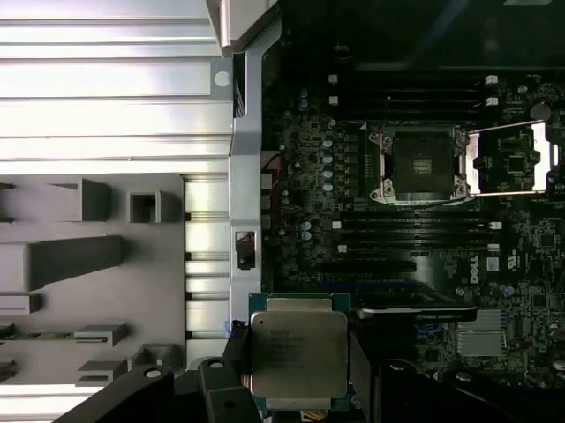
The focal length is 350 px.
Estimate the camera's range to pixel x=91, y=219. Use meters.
0.319
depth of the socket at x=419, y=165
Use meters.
0.333
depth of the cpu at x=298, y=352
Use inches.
6.0
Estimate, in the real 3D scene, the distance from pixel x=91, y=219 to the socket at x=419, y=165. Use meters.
0.311
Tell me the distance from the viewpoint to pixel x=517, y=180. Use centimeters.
33.7
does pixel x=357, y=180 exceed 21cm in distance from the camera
yes
